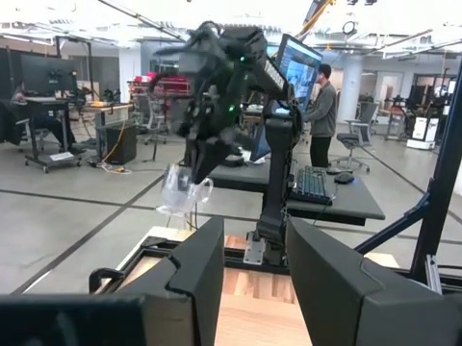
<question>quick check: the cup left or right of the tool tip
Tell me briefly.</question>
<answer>Easy: left.</answer>
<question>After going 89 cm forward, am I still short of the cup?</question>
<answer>No.</answer>
